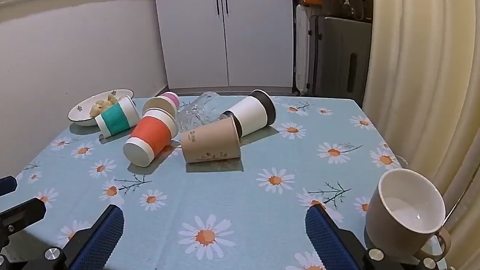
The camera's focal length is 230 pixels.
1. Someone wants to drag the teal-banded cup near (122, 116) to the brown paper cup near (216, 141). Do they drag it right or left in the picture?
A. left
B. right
B. right
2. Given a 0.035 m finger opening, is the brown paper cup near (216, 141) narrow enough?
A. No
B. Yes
A. No
